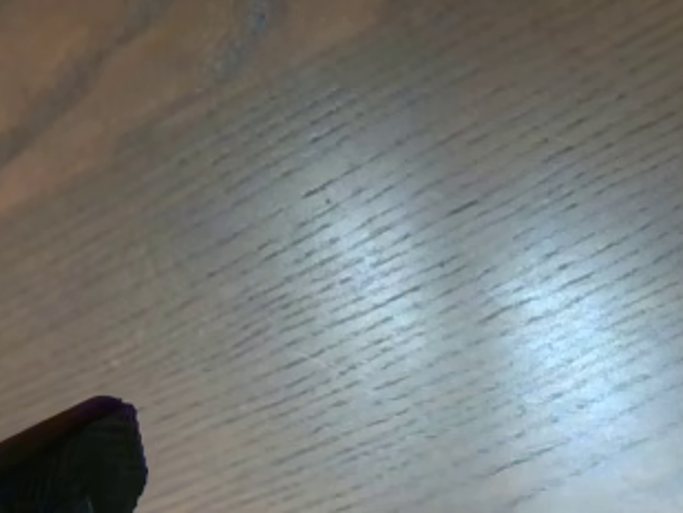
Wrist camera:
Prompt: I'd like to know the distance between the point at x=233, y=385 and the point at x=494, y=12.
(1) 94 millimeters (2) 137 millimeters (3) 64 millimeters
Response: (2)

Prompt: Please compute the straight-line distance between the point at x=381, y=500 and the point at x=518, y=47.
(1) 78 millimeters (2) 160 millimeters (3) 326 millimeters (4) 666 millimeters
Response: (2)

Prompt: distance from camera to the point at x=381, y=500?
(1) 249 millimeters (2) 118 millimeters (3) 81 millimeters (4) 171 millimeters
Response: (1)

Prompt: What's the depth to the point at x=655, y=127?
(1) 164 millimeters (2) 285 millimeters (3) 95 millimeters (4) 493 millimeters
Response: (1)

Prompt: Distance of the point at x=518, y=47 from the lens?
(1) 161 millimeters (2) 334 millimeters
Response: (1)

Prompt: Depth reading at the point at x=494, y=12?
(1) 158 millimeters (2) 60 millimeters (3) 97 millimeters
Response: (1)

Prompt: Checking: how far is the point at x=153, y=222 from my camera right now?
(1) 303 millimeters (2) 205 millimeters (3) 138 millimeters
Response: (2)

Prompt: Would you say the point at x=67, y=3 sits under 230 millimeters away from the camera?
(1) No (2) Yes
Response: (2)

